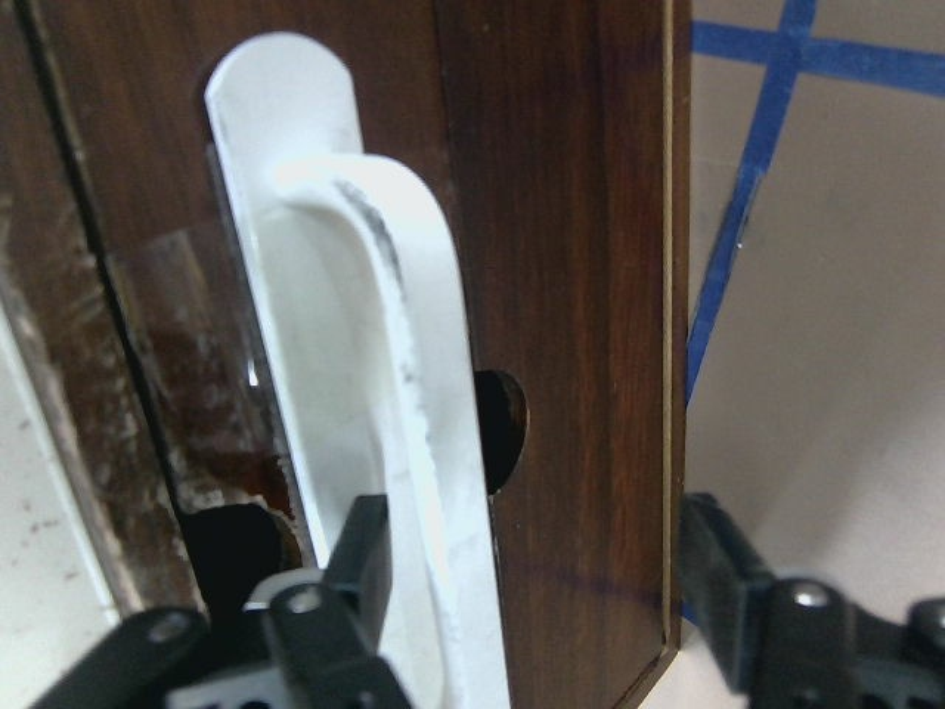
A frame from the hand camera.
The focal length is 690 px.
what's the in-plane offset to the handle from the tool tip's line
(in meters) Roughly is fine.
Answer:
Left: 0.03 meters; up: 0.04 meters
